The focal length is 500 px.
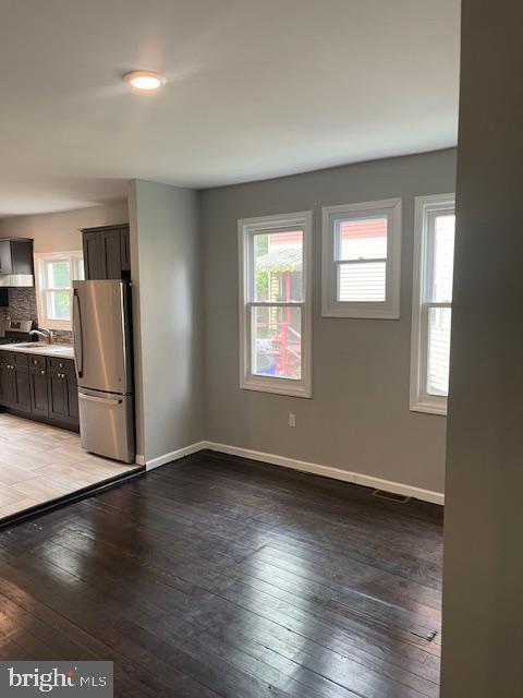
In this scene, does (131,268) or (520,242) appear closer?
(520,242)

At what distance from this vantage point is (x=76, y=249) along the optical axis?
623 centimetres

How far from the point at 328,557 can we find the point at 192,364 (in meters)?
2.49

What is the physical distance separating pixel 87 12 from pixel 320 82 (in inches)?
42.2

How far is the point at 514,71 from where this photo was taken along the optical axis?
1102 mm

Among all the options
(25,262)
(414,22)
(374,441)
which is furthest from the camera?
(25,262)

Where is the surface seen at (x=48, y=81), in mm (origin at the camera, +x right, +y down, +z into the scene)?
(-965, -1212, 2254)

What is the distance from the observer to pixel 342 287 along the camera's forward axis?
13.6 ft

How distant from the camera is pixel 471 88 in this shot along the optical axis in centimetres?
116

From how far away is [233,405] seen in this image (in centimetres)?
494

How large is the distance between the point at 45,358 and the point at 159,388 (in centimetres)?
190

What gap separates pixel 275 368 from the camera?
4699mm

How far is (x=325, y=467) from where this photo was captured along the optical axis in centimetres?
438

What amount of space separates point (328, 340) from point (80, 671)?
2.88 meters

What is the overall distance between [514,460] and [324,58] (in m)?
1.76

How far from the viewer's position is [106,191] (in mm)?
4930

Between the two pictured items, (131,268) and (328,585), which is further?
(131,268)

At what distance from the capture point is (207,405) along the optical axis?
5152mm

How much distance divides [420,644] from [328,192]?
3213 mm

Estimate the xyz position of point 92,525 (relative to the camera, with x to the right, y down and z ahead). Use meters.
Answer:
(-1.20, 1.25, 3.53)

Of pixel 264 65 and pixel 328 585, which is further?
pixel 328 585

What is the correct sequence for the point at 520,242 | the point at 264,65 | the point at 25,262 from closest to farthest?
the point at 520,242
the point at 264,65
the point at 25,262

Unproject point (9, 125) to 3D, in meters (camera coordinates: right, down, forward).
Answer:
(-1.45, -1.28, 2.86)
